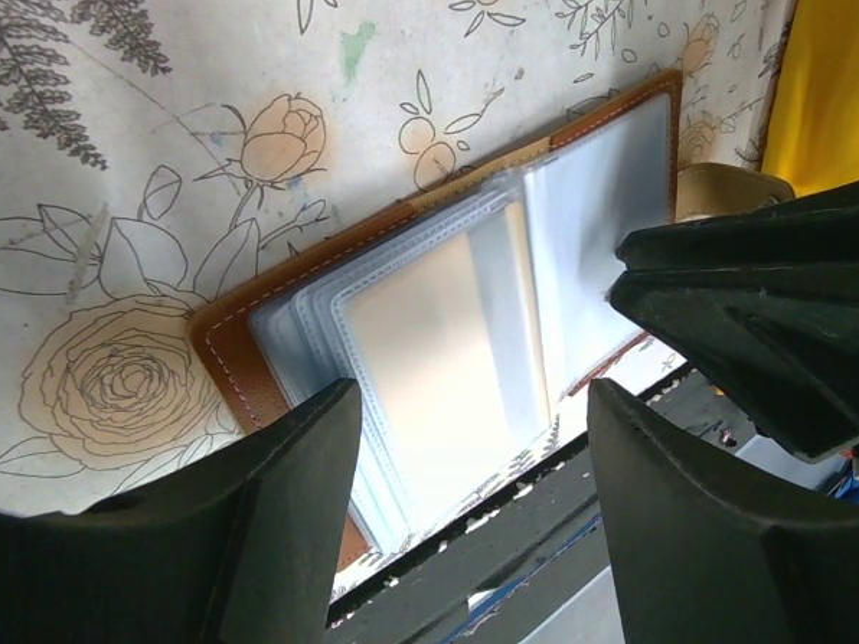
With respect to the gripper tips, the lateral displacement of the brown cover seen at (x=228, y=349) is 5.4 centimetres to the left.
Looking through the camera, the brown cover is about 13.5 centimetres away.
